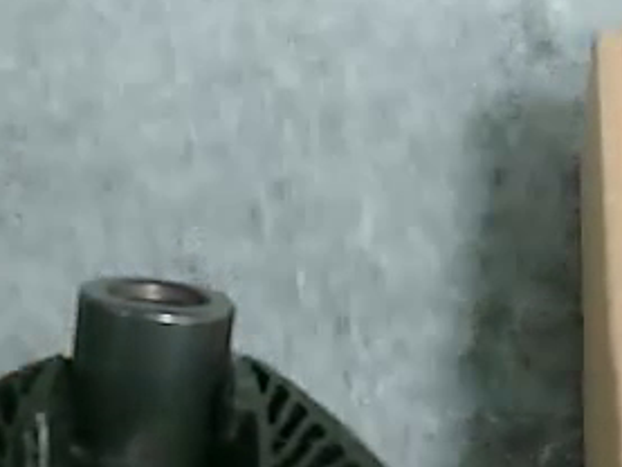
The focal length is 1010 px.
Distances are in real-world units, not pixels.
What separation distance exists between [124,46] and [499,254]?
0.135 metres

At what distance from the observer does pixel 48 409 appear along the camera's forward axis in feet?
0.366

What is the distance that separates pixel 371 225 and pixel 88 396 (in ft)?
0.469

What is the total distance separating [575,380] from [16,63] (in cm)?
18.7

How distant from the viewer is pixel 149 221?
257 mm

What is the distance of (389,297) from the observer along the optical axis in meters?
0.238

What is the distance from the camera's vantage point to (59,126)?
28.3 centimetres

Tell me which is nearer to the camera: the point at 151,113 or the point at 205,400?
the point at 205,400

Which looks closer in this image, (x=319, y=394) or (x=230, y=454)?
(x=230, y=454)

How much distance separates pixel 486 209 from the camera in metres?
0.256

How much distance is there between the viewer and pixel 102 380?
117 millimetres

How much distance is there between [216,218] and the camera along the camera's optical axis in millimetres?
257

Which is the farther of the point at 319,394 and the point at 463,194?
the point at 463,194

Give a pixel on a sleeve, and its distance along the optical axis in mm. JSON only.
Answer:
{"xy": [147, 346], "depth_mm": 116}

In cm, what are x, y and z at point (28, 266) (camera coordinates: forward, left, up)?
(24.7, 7.0, -0.8)

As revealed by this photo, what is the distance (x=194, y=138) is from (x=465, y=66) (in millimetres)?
81

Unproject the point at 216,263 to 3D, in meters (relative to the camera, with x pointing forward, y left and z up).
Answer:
(0.246, 0.023, -0.007)

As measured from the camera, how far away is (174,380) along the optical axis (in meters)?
0.117
